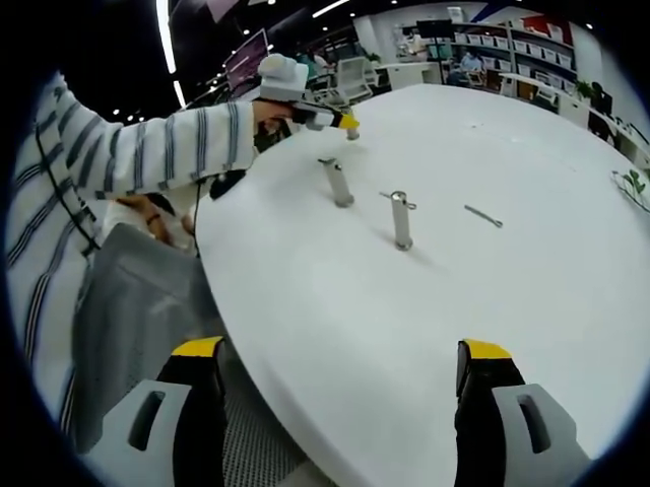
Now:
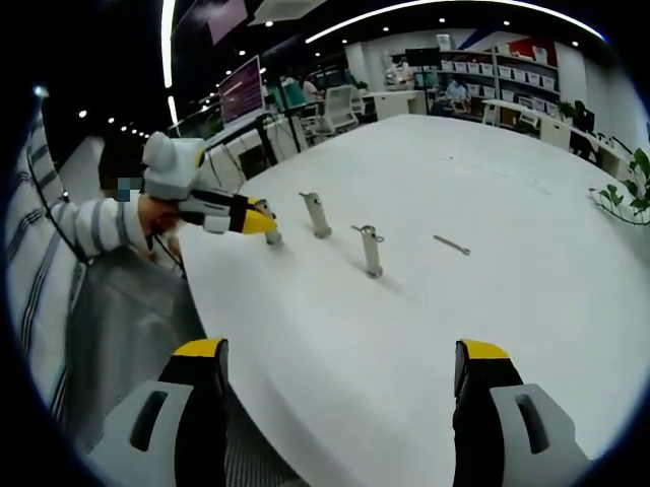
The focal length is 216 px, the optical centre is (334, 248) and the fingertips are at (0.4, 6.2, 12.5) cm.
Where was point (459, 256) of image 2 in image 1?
[491, 228]
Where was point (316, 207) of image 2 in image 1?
[337, 173]
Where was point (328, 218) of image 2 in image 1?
[350, 186]
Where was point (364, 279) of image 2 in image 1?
[391, 251]
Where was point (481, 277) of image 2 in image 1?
[515, 253]
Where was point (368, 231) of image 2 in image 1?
[398, 198]
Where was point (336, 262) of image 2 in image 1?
[361, 232]
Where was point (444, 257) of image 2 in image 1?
[476, 228]
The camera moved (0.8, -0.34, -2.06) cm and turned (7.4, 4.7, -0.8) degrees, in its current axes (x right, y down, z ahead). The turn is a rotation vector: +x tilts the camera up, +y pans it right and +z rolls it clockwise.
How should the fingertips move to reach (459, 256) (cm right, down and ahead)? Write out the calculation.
Same point in image 1: (491, 228)
Lens distortion: too large to triangulate
Depth ≈ 22.8 cm
Right of the camera ≈ 14.9 cm
Down from the camera ≈ 0.9 cm
From the fingertips = (right, down, depth) − fingertips = (14.9, 0.9, 22.8) − (0.4, 6.2, 12.5) = (14.5, -5.3, 10.3) cm
Would closing now pinch that exact spot? no
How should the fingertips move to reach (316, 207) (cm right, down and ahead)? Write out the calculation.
Same point in image 1: (337, 173)
Lens distortion: small
With the camera's turn undone = (337, 173) rotated by (-7.4, -4.7, 0.8) degrees = (320, 203)
Disparity in x = 320 − 316 = 4 px, too small to triangulate
Depth ≈ 27.9 cm
Right of the camera = (x − centre x) × depth / focal length = (316 − 334) × 27.9 / 216 = -2.3 cm
Down from the camera = (y − centre y) × depth / focal length = (207 − 248) × 27.9 / 216 = -5.3 cm
From the fingertips = (right, down, depth) − fingertips = (-2.3, -5.3, 27.9) − (0.4, 6.2, 12.5) = (-2.7, -11.5, 15.4) cm
Would closing now pinch that exact spot? no
